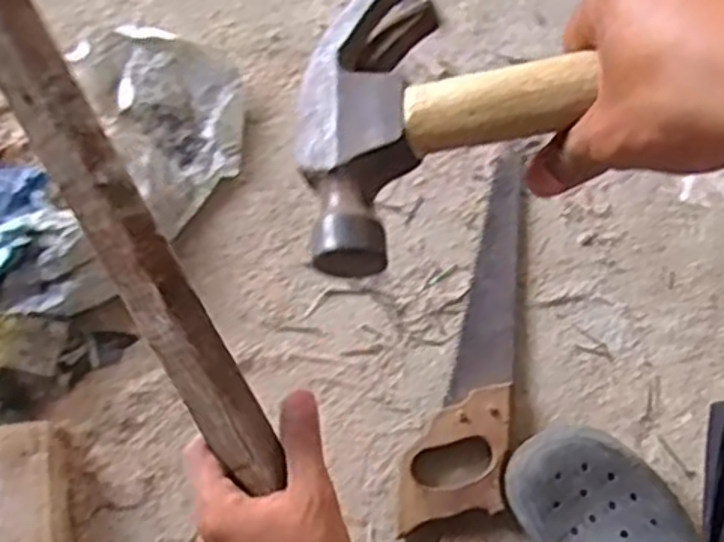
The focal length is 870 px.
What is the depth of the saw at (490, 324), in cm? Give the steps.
Edges: (502, 152), (444, 521)
Actual size ≈ 34.5 cm
Size in the image = √((502 - 444)² + (521 - 152)²) = 374 px
Distance from the camera = focal length · actual size / size in the image = 870 · 34.5 / 374 = 80.3 cm
